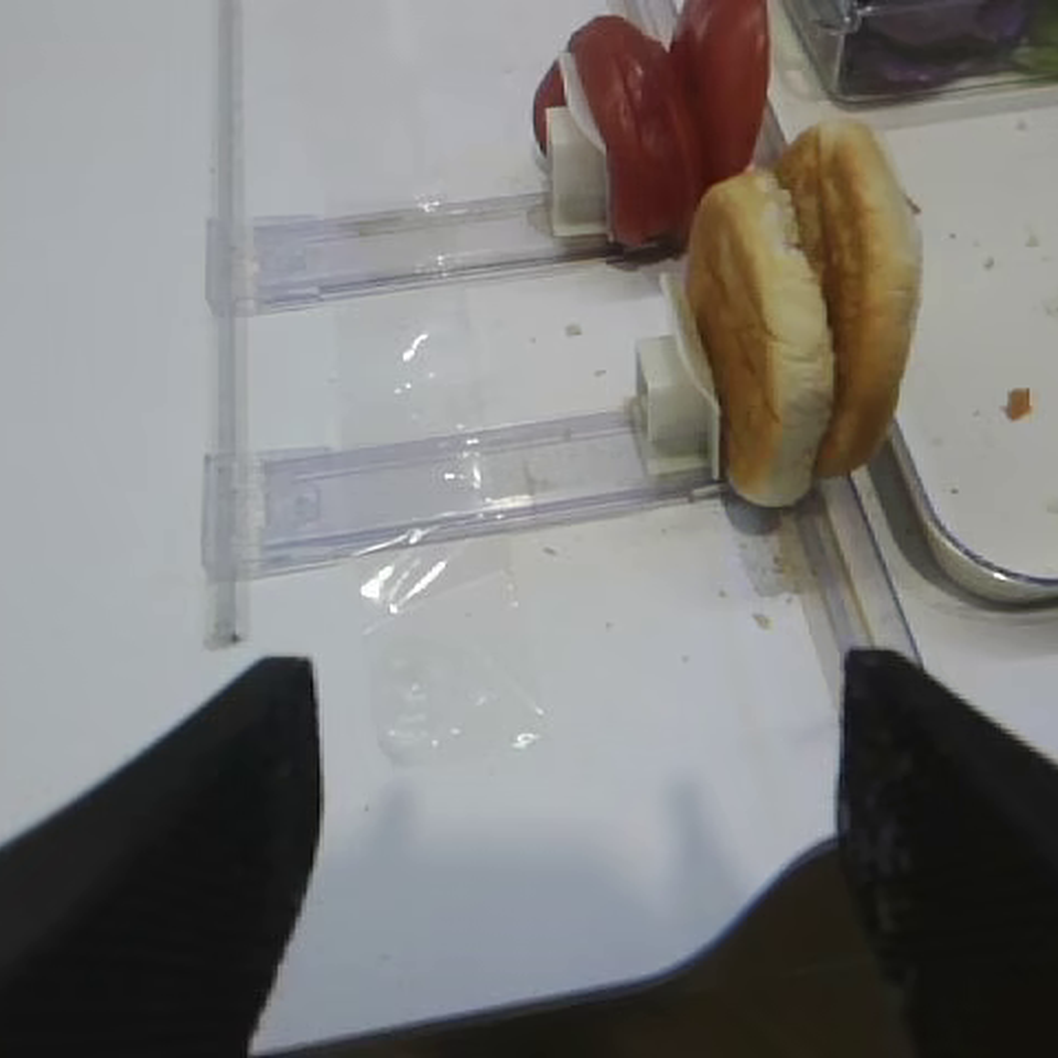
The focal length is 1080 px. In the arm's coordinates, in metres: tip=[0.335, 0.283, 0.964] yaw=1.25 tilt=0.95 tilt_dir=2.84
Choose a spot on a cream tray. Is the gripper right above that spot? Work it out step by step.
Cream tray: at (1012, 578)
Where the gripper would land: (586, 969)
Offset right in the image ≈ 0.115 m
Offset up in the image ≈ 0.093 m
Image right, in the arm's axes = (cos(yaw), sin(yaw)) = (cos(1.25), sin(1.25)) = (0.315, 0.949)
Image up, in the arm's axes = (-sin(yaw), cos(yaw)) = (-0.949, 0.315)
Move = offset right · image right + offset up · image up = 0.115 · (0.315, 0.949) + 0.093 · (-0.949, 0.315) = (-0.052, 0.138) m
Goal = tip + move = (0.335, 0.283) + (-0.052, 0.138) = (0.283, 0.421) m
Length of the move = √((-0.052)² + 0.138²) = 0.147 m
Lined up (within 0.02 m)? 0.147 ≥ 0.02, so no
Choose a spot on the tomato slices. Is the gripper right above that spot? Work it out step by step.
Tomato slices: at (660, 100)
Where the gripper would land: (586, 969)
Offset right in the image ≈ 0.026 m
Offset up in the image ≈ 0.242 m
Image right, in the arm's axes = (cos(yaw), sin(yaw)) = (cos(1.25), sin(1.25)) = (0.315, 0.949)
Image up, in the arm's axes = (-sin(yaw), cos(yaw)) = (-0.949, 0.315)
Move = offset right · image right + offset up · image up = 0.026 · (0.315, 0.949) + 0.242 · (-0.949, 0.315) = (-0.221, 0.101) m
Goal = tip + move = (0.335, 0.283) + (-0.221, 0.101) = (0.114, 0.384) m
Length of the move = √((-0.221)² + 0.101²) = 0.243 m
Lined up (within 0.02 m)? 0.243 ≥ 0.02, so no
